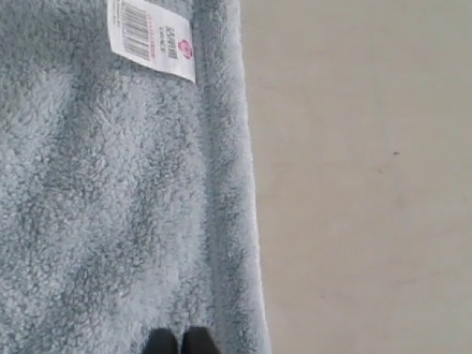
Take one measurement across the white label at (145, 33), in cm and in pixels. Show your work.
Real size ≈ 4.1 cm
Edge pixels: (107, 16), (193, 55)
Size in the image = √((193 − 107)² + (55 − 16)²) = 94 px
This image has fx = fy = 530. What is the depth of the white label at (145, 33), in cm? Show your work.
Distance = focal length × real size / size in the image = 530 × 4.1 / 94 = 23.1 cm
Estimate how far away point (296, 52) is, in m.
0.24
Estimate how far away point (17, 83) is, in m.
0.22
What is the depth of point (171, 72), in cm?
23.1
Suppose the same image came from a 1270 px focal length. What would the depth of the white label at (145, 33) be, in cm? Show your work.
Distance = focal length × real size / size in the image = 1270 × 4.1 / 94 = 55.4 cm
